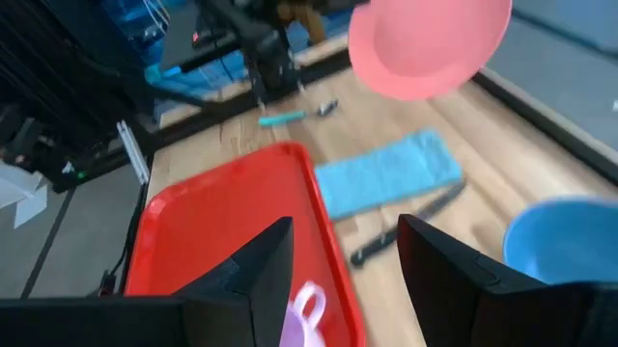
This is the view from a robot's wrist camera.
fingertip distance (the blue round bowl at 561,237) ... 37 centimeters
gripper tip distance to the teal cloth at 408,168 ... 43 centimeters
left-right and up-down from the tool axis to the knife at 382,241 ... 8 centimeters to the right, 19 centimeters down
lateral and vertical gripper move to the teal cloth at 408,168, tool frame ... 14 centimeters to the right, 11 centimeters down
